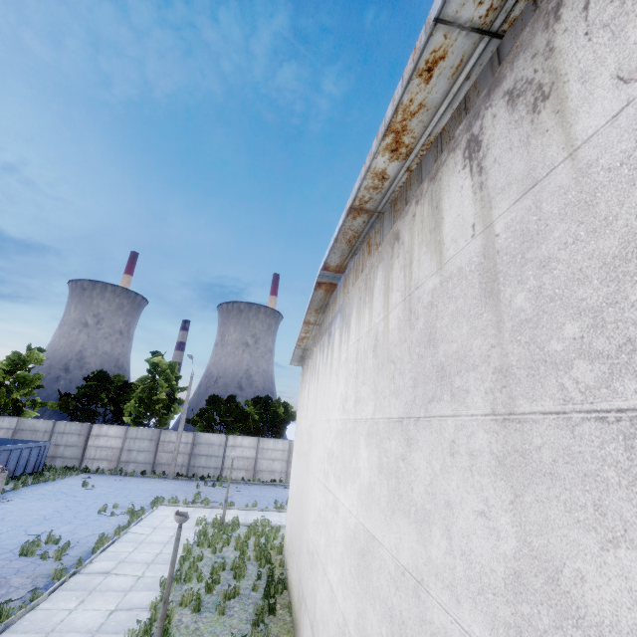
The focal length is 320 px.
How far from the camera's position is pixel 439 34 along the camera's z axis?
102 inches

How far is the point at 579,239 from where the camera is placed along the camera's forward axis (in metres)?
1.66

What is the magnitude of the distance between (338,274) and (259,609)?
31.3 feet

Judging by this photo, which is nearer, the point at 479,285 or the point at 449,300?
the point at 479,285

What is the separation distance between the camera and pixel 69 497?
739 inches

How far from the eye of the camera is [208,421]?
32.4 m

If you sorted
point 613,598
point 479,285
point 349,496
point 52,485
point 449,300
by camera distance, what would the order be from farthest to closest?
point 52,485 → point 349,496 → point 449,300 → point 479,285 → point 613,598

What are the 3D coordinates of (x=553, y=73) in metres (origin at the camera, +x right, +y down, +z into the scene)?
(1.47, -1.53, 1.99)

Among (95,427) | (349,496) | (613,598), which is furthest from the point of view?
(95,427)

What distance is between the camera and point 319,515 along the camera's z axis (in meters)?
7.02

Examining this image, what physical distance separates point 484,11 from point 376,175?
200 centimetres

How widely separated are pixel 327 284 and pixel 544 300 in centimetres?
691

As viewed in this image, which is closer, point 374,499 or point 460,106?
point 460,106

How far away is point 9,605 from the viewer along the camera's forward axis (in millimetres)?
8414

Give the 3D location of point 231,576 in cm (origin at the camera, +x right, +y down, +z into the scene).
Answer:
(-301, 893, 1102)

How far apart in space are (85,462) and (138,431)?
4.55 m

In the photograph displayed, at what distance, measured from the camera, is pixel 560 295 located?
1728 mm

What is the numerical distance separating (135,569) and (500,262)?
14534mm

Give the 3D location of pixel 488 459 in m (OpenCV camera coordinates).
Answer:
(1.12, 0.93, 2.11)

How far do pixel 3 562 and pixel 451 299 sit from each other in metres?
16.3

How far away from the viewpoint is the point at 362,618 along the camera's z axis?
3.86 m

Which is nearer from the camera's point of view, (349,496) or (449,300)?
(449,300)

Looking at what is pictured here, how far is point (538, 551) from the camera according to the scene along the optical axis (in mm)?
1655
